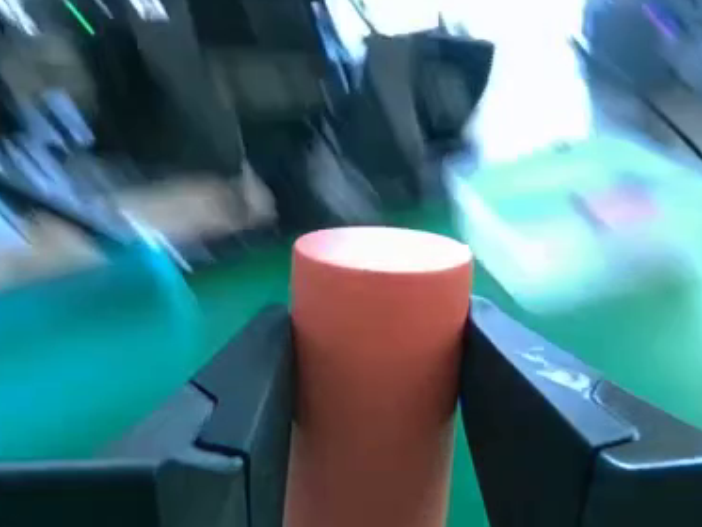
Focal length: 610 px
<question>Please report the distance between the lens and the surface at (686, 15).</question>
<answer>127.2 in.</answer>
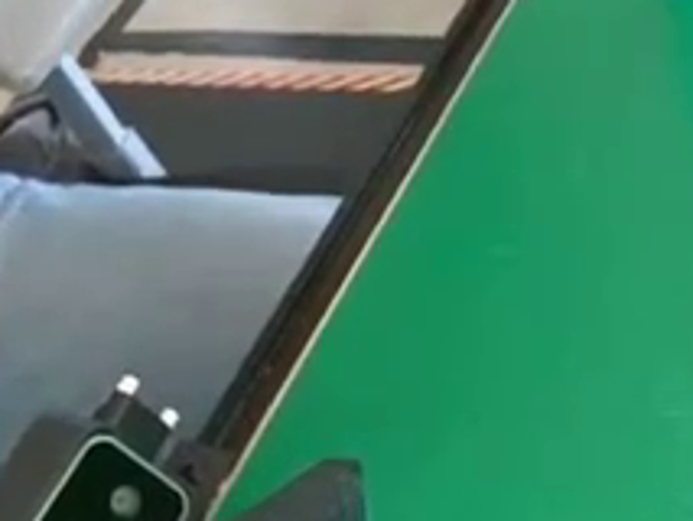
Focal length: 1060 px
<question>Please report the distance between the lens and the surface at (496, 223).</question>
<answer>13.6 in.</answer>
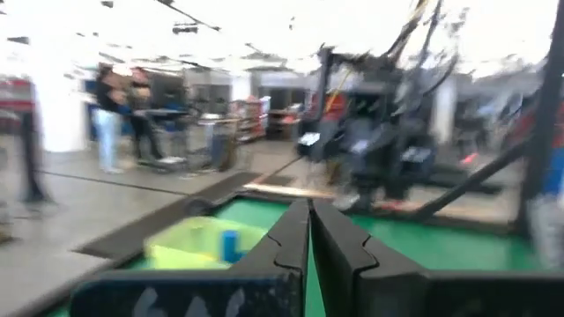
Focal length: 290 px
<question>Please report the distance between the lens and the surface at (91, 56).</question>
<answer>174.9 in.</answer>
